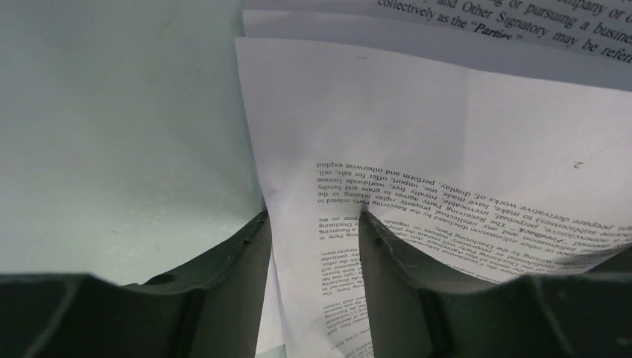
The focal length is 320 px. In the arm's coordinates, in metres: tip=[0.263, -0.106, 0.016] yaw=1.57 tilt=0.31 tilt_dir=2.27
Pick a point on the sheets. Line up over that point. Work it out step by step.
Sheets: pixel (328, 246)
Where the gripper would land: (314, 218)
Offset right in the image ≈ 0.006 m
Offset up in the image ≈ -0.021 m
Image right, in the arm's axes = (cos(yaw), sin(yaw)) = (cos(1.57), sin(1.57)) = (0.001, 1.000)
Image up, in the arm's axes = (-sin(yaw), cos(yaw)) = (-1.000, 0.001)
Move = offset right × image right + offset up × image up = 0.006 × (0.001, 1.000) + (-0.021) × (-1.000, 0.001) = (0.021, 0.006) m
Target = tip + move = (0.263, -0.106) + (0.021, 0.006) = (0.284, -0.100) m
Distance to move = √(0.021² + 0.006²) = 0.022 m
Lined up already (within 0.02 m)? 0.022 ≥ 0.02, so no
